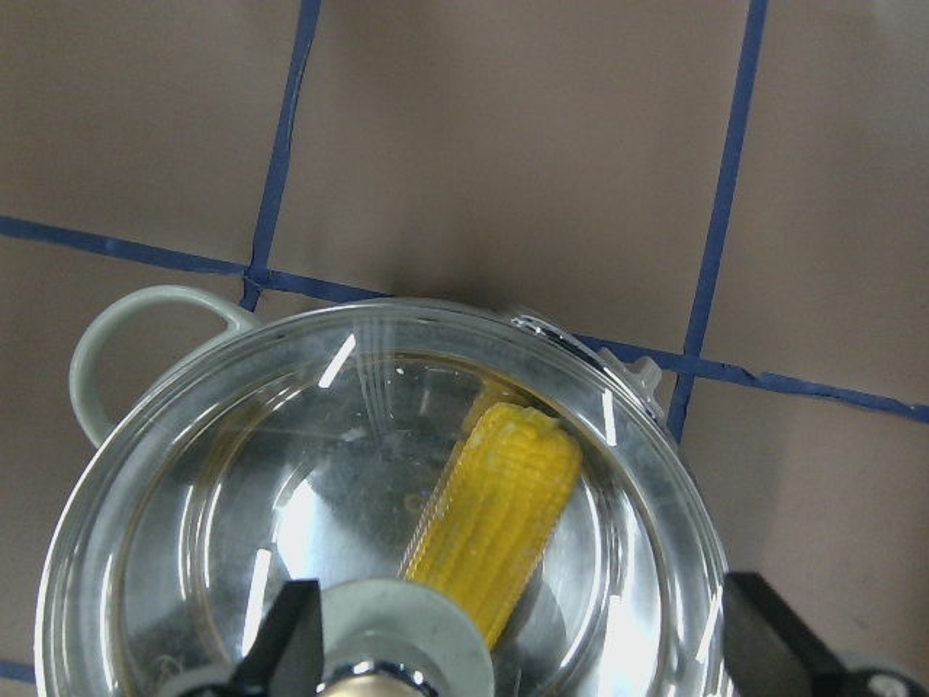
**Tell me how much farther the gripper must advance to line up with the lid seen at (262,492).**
Something like 16.0 cm.

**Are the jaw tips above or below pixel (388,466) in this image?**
In the image, the jaw tips are below pixel (388,466).

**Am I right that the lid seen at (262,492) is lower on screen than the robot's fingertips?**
No.

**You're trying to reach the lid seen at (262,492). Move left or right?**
The lid seen at (262,492)? left.

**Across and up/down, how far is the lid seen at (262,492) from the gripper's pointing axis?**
It's 11.2 cm to the left and 2.7 cm down.

